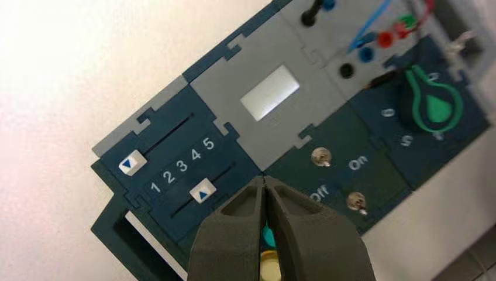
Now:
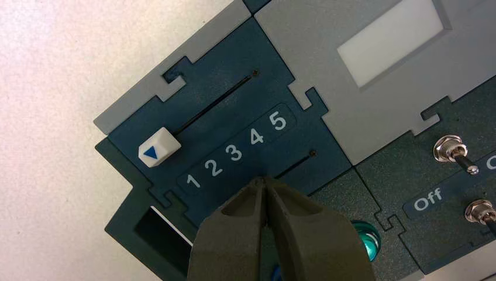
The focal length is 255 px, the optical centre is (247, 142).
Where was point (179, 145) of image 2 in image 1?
[145, 161]
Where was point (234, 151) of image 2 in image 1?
[182, 165]
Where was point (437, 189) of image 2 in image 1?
[322, 186]
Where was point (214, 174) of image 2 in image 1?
[169, 181]
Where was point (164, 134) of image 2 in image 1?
[136, 154]
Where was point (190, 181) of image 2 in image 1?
[153, 187]
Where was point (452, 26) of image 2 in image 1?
[303, 84]
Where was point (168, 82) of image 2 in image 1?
[140, 123]
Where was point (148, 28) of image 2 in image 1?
[133, 96]
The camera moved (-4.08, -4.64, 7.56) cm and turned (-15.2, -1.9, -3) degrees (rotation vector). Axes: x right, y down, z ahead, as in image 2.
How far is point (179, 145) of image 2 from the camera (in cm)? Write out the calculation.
Same point in image 1: (145, 161)
Lens distortion: small
With the camera's turn undone = (145, 161) rotated by (15.2, 1.9, 3) degrees = (154, 88)
Disparity in y = 88 - 145 = -57 px
Pixels from centre = 88 - 142 = -54 px
Depth = (focal length * move down - pixels from centre * move ahead) / disparity = (255 * (-4.64) - (-54) * 7.56) / (-57) = (-1183.2 - (-408.24)) / (-57) = -774.96 / (-57) = 13.6 cm
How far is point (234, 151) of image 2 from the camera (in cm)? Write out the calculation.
Same point in image 1: (182, 165)
Lens distortion: small
With the camera's turn undone = (182, 165) rotated by (15.2, 1.9, 3) degrees = (191, 94)
Disparity in y = 94 - 151 = -57 px
Pixels from centre = 94 - 142 = -48 px
Depth = (focal length * move down - pixels from centre * move ahead) / disparity = (255 * (-4.64) - (-48) * 7.56) / (-57) = (-1183.2 - (-362.88)) / (-57) = -820.32 / (-57) = 14.4 cm
